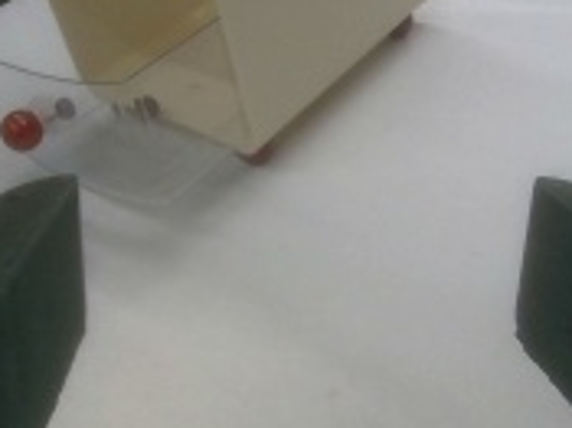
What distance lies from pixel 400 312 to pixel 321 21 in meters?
0.14

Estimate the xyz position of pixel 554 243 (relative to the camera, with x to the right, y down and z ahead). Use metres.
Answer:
(0.035, 0.004, 0.096)

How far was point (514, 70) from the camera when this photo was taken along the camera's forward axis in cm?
34.7

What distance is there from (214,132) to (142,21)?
0.07m

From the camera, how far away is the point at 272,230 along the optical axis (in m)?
0.29

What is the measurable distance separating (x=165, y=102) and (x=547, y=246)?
0.621 feet

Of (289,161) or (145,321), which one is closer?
(145,321)

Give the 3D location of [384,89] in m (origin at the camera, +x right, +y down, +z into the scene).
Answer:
(0.048, -0.062, 0.353)

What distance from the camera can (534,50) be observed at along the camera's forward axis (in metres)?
0.36

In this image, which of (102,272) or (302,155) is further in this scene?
(302,155)

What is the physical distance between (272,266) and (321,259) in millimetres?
19

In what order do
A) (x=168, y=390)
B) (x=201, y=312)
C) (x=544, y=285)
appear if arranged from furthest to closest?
(x=201, y=312), (x=168, y=390), (x=544, y=285)

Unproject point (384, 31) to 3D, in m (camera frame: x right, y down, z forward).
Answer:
(0.048, -0.091, 0.353)

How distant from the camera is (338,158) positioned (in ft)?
1.04

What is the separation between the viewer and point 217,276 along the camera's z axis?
277 millimetres

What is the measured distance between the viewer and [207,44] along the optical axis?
26.4 cm

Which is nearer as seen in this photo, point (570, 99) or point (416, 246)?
point (416, 246)

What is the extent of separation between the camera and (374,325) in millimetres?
247

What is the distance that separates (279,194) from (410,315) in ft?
0.28

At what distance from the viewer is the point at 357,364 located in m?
0.24

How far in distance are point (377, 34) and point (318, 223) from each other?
116mm

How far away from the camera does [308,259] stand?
0.28 m

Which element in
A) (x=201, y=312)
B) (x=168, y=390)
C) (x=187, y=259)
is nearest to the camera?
(x=168, y=390)
